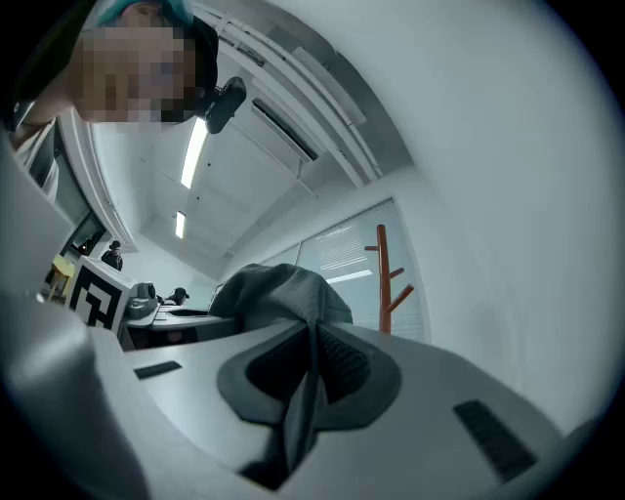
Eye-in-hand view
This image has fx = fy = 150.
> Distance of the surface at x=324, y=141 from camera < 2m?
Yes
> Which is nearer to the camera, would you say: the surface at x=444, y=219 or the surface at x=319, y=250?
The surface at x=444, y=219
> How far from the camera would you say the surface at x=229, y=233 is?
2.42m
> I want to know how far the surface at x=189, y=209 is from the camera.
2.03m
